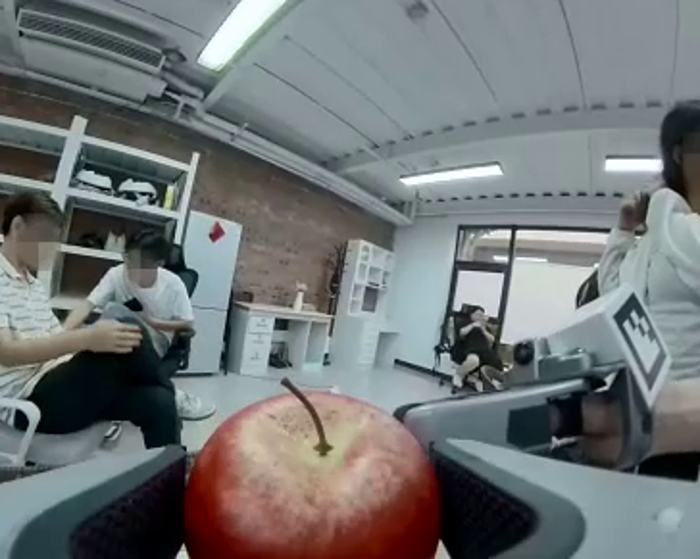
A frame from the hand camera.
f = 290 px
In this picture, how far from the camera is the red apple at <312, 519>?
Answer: That's 7 centimetres.
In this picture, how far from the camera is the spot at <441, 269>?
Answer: That's 485 centimetres.
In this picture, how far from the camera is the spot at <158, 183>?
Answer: That's 236 centimetres.
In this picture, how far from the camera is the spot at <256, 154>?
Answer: That's 306 centimetres.
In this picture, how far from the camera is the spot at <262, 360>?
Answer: That's 294 centimetres.
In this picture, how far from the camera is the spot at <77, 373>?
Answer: That's 62 centimetres.
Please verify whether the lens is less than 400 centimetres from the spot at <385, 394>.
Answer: Yes.
